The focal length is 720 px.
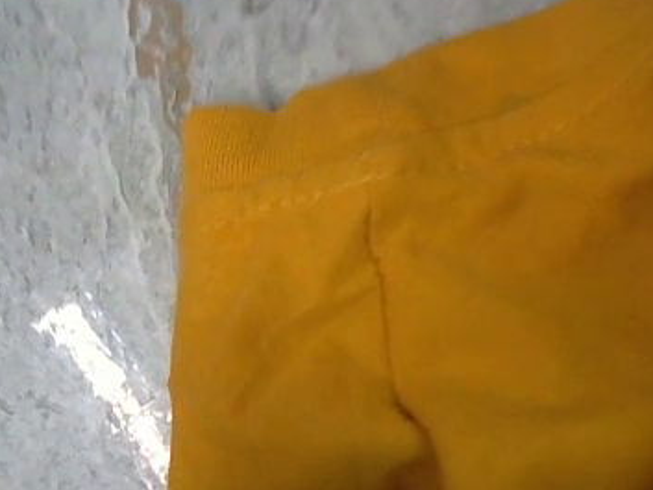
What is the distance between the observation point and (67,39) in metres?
0.129

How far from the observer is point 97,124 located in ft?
0.419

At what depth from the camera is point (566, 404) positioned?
0.319 feet

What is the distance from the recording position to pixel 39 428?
12.7 centimetres

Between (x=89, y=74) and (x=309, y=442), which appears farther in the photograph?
(x=89, y=74)

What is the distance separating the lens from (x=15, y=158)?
130 mm

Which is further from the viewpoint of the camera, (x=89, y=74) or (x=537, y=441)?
(x=89, y=74)

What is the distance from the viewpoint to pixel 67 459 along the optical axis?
0.126 meters

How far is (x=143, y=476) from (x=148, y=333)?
0.024m

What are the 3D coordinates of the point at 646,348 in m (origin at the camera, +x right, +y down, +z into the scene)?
(0.046, 0.015, 0.099)

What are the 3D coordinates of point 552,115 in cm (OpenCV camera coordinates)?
(3.4, -1.9, 10.6)

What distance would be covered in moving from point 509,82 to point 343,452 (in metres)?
0.061

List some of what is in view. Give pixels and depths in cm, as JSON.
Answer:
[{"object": "t-shirt", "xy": [526, 265], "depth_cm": 10.6}]

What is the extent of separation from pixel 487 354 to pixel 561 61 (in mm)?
46

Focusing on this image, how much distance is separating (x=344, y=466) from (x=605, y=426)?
0.121ft

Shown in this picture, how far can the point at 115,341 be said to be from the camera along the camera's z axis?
125mm

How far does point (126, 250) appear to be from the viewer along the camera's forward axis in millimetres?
126
